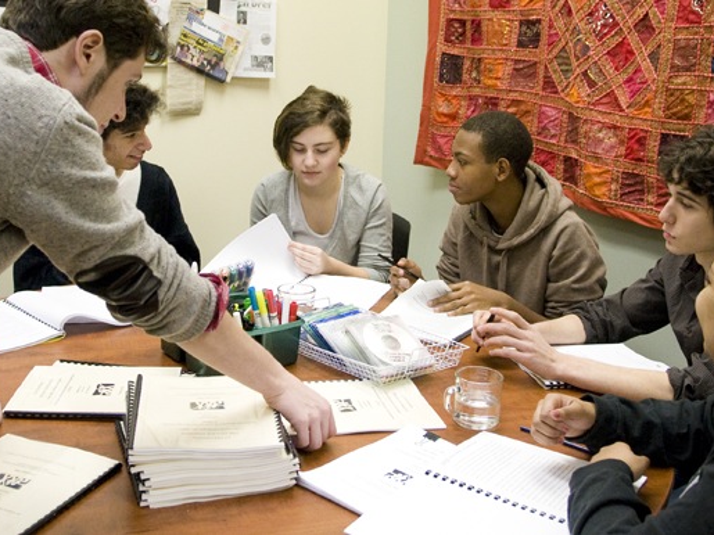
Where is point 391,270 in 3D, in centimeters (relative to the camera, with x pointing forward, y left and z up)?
(210, -9, -1)

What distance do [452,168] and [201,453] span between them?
60.1 inches

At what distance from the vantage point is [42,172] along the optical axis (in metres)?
0.86

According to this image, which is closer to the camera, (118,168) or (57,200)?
(57,200)

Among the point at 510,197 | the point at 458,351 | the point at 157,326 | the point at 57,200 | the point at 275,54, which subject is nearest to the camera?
the point at 57,200

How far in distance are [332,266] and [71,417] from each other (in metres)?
1.11

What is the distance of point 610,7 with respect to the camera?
8.49ft

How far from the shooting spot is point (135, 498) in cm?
105

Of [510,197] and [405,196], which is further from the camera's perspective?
[405,196]

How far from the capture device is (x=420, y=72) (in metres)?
3.54

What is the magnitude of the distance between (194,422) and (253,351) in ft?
0.45

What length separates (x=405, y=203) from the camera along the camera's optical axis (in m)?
3.78

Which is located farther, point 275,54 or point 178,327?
point 275,54

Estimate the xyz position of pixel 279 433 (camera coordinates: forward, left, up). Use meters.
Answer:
(1.14, 0.11, -0.24)

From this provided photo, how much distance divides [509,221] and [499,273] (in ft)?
0.55

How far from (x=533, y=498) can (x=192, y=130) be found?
262 cm

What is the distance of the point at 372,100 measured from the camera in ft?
12.2

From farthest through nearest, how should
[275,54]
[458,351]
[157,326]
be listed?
[275,54]
[458,351]
[157,326]

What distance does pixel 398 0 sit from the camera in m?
3.60

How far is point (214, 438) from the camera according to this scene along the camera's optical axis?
1.10 m

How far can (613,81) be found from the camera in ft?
8.52

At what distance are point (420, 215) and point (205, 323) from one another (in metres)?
2.71

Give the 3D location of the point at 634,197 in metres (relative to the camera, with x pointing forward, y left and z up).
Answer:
(2.56, -0.89, 0.22)
